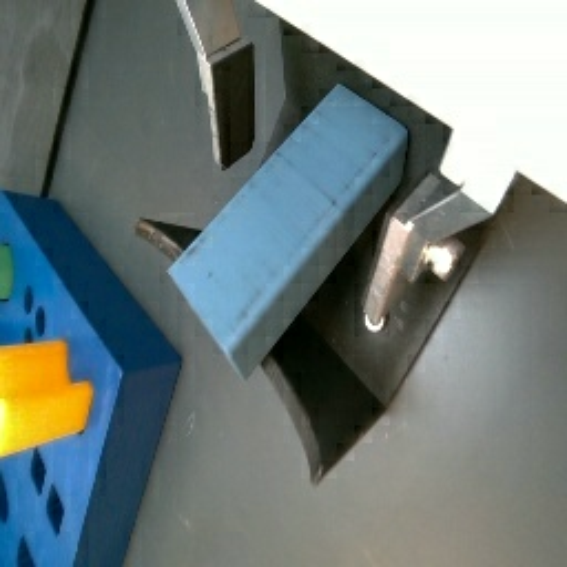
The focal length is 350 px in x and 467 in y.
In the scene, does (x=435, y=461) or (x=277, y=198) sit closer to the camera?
(x=277, y=198)

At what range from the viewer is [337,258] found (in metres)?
0.15

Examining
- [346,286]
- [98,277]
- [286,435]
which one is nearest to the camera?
[346,286]

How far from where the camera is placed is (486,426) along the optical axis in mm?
151

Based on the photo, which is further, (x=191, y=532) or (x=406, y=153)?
(x=191, y=532)

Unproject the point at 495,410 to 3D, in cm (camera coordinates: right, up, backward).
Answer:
(9.5, -4.1, -14.9)

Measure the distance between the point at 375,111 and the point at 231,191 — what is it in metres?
0.11

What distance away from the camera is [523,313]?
0.472 feet

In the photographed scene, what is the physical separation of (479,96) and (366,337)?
0.12m

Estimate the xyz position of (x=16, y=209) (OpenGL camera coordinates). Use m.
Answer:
(-0.235, 0.052, -0.310)

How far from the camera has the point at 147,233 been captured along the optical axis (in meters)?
0.17

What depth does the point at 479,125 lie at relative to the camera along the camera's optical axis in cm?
6.6

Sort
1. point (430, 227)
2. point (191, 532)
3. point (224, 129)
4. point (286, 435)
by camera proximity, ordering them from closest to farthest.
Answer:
point (430, 227) → point (224, 129) → point (286, 435) → point (191, 532)

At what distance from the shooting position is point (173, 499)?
0.26m

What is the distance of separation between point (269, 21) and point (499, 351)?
7.49 inches

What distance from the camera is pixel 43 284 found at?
275 mm

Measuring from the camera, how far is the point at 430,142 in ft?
0.46

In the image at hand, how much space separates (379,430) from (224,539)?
5.04 inches

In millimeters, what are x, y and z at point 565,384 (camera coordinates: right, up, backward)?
(115, -29, -136)

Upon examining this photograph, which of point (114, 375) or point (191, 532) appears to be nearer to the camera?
point (114, 375)

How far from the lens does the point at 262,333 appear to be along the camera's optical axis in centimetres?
13.0

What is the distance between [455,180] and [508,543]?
0.13 metres

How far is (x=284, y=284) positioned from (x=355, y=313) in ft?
0.21
